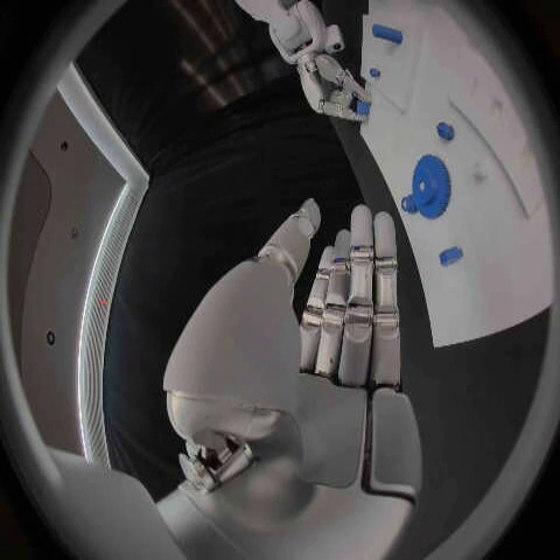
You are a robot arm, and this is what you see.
Q1. i need the depth for the spot at [408, 203]
Roughly is fine.
A1. Approximately 181 millimetres.

